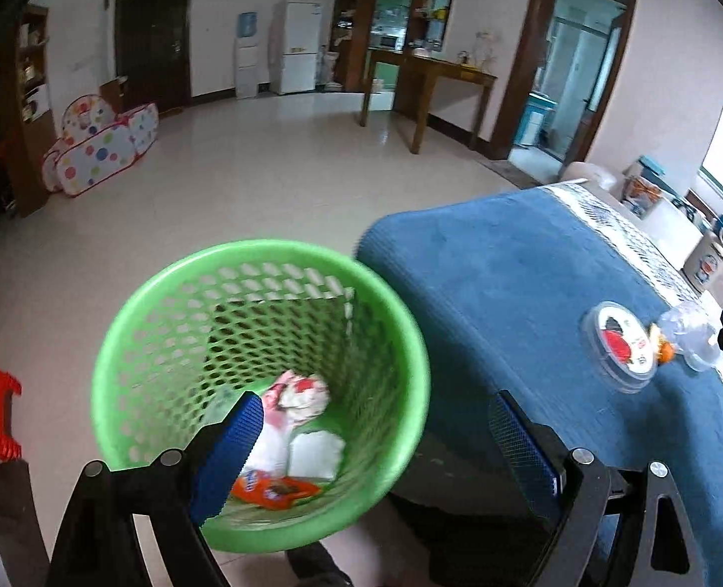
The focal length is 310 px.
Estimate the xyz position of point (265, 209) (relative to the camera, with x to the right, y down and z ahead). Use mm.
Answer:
(-499, -438, 1509)

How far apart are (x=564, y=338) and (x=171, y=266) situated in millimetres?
360

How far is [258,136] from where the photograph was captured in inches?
88.88

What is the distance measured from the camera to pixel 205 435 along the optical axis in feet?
0.255

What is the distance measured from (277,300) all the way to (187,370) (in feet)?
0.447

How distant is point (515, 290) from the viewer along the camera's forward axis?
248 mm

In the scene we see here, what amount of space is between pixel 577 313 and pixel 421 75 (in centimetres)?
327.2

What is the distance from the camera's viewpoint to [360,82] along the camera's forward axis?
12.095 feet

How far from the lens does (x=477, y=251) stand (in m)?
0.277

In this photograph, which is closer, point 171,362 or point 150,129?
point 171,362

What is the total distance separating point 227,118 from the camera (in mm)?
2651

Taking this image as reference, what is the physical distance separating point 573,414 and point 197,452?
8.96 inches

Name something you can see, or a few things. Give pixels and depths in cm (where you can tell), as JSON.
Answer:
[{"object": "wooden side table", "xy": [429, 80], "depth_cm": 179.0}, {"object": "dark wooden door", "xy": [152, 46]}, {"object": "white fridge", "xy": [297, 46]}, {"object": "dark-framed doorway", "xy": [570, 66]}, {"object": "polka-dot play tent", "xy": [102, 144]}, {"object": "pale tiled floor", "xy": [255, 191], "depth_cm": 162.5}]

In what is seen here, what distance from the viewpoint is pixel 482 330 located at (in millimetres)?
215

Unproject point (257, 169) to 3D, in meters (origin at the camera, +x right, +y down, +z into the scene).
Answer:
(-0.678, -0.813, 1.824)

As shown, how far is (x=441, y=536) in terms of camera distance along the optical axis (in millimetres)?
521

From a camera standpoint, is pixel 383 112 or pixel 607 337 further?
pixel 383 112

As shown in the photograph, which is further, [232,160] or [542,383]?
[232,160]
